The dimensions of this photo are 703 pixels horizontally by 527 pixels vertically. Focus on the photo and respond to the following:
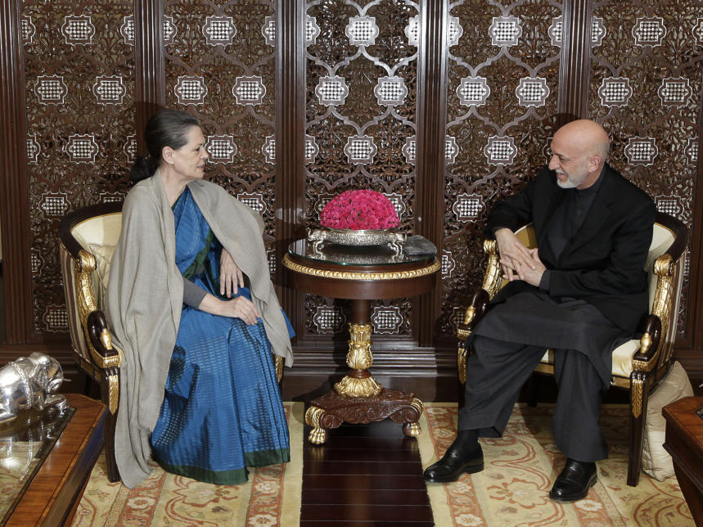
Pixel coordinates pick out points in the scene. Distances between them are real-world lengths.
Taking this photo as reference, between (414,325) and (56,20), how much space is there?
2547 mm

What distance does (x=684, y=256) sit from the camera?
424cm

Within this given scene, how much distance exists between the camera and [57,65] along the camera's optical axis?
4.67 m

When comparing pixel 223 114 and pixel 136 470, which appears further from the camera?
pixel 223 114

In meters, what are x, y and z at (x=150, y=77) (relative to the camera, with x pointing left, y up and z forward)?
(1.07, 0.99, 4.67)

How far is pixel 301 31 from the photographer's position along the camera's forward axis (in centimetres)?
464

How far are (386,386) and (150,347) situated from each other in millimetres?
1606

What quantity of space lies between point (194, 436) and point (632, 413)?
6.30ft

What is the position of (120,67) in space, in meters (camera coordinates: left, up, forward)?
(1.23, 1.05, 4.68)

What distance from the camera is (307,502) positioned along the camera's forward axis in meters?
3.71

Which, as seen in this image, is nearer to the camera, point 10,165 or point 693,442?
point 693,442

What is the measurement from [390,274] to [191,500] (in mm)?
1324

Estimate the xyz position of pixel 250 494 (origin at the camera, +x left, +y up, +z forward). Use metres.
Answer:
(0.43, -0.99, 3.75)

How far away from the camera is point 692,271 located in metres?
4.87

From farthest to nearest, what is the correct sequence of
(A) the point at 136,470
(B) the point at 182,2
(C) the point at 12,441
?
(B) the point at 182,2 > (A) the point at 136,470 > (C) the point at 12,441

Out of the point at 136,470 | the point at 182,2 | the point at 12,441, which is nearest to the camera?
the point at 12,441

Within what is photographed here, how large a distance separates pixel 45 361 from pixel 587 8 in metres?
3.29

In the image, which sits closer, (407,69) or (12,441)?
(12,441)

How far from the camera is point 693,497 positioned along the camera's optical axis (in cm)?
310

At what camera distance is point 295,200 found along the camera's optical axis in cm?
480

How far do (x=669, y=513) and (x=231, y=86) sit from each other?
3004 millimetres

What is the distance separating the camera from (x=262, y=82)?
470 centimetres

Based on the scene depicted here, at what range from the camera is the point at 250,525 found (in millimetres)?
3463
